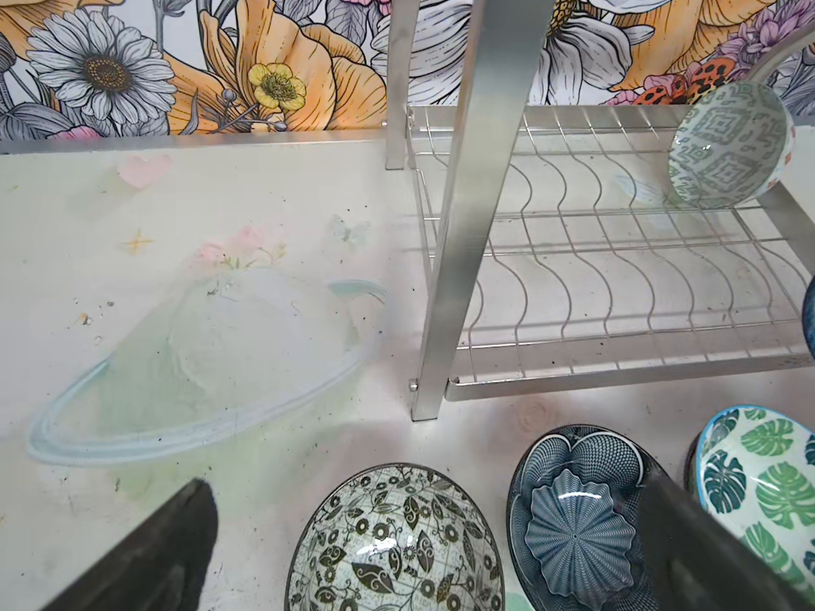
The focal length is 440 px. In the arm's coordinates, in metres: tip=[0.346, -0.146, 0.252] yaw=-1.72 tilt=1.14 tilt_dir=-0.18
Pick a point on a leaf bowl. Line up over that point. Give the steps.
Leaf bowl: pixel (773, 482)
Spot straight below the gripper: (394, 590)
Offset right in the image ≈ 0.263 m
Offset up in the image ≈ 0.056 m
Image right, in the arm's axes = (cos(yaw), sin(yaw)) = (cos(-1.72), sin(-1.72)) = (-0.149, -0.989)
Image up, in the arm's axes = (-sin(yaw), cos(yaw)) = (0.989, -0.149)
Move = offset right · image right + offset up · image up = 0.263 · (-0.149, -0.989) + 0.056 · (0.989, -0.149) = (0.016, -0.268) m
New position = tip + move = (0.346, -0.146) + (0.016, -0.268) = (0.362, -0.414) m
Distance to move = √(0.016² + (-0.268)²) = 0.268 m
Lined up to begin with (within 0.02 m)? 0.268 ≥ 0.02, so no
